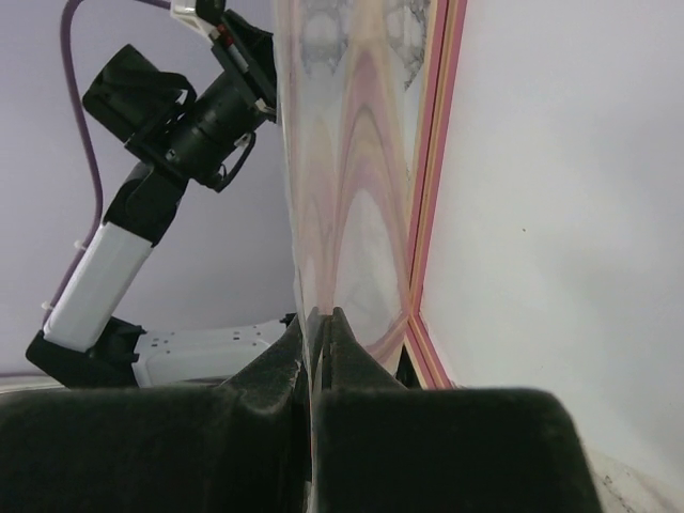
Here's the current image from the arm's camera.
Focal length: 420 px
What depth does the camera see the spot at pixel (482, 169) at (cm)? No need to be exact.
Approximately 30cm.
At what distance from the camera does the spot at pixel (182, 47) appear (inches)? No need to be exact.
Approximately 25in.
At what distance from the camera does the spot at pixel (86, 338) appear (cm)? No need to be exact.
Approximately 46cm.
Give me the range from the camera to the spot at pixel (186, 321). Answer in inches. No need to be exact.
Approximately 35in.
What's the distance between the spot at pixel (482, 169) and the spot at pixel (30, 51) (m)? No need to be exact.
Approximately 0.69m.
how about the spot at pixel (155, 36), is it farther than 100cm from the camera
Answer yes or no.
No.
